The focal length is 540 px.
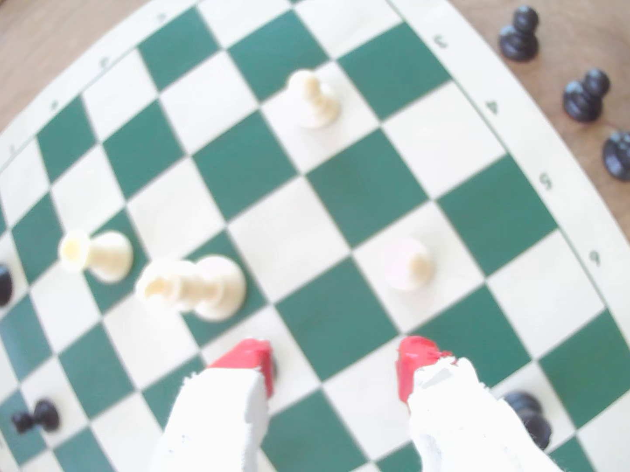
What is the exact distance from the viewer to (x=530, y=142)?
0.199m

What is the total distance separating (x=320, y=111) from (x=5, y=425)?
0.236 metres

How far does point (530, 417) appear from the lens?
0.514 ft

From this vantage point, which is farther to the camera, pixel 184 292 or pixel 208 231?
pixel 208 231

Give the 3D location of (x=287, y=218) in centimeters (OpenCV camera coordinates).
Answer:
(-1.1, -0.7, 21.4)

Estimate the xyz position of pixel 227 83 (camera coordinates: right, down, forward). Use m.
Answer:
(-0.039, -0.068, 0.229)

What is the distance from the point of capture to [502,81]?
205 mm

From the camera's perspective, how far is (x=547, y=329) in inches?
7.38

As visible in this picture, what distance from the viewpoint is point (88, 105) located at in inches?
9.63

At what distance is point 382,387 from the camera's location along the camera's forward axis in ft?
0.647

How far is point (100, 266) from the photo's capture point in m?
0.210

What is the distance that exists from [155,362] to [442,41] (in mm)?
184

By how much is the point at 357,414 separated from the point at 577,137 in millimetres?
143

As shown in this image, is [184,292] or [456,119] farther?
[456,119]

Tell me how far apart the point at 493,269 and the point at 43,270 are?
0.208 m

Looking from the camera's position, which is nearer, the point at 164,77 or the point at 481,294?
the point at 481,294

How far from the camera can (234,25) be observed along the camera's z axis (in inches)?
9.20

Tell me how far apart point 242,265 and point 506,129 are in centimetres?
11.9

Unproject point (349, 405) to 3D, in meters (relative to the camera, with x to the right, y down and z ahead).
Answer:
(0.013, 0.065, 0.199)

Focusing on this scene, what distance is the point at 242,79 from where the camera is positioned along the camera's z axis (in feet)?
0.748

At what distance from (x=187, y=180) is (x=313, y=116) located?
6.1 cm
